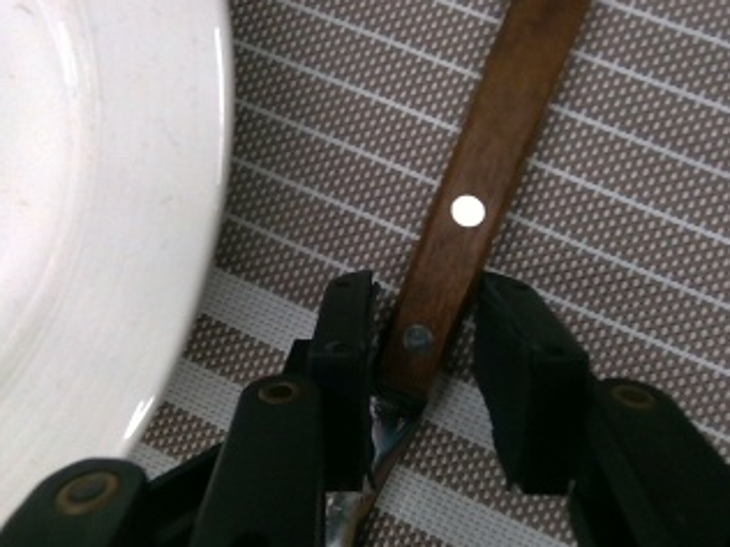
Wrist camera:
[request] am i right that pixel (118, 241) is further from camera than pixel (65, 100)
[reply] no
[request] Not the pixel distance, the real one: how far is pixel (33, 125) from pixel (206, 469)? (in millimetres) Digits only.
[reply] 101
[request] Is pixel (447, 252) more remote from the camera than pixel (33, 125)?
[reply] no
